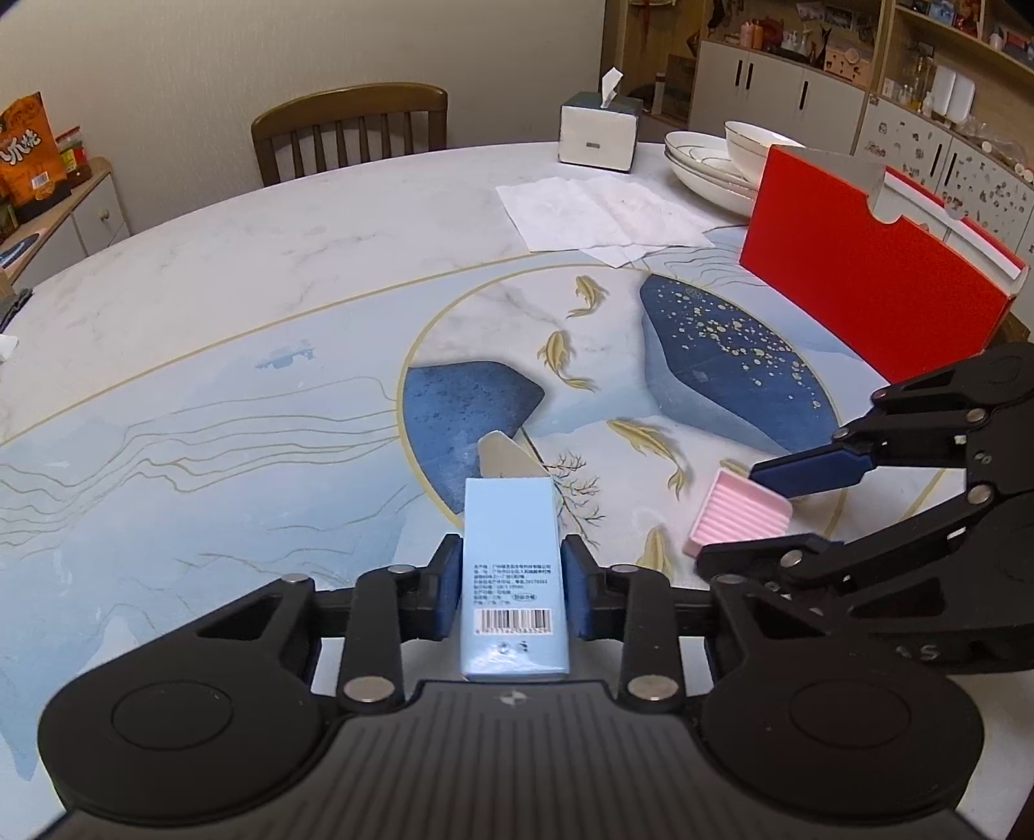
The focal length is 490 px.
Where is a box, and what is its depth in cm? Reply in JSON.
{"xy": [512, 556], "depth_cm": 14.3}
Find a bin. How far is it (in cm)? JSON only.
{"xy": [873, 285], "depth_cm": 25.2}
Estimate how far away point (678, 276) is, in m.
0.331
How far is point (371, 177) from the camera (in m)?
0.459
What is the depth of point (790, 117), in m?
1.586
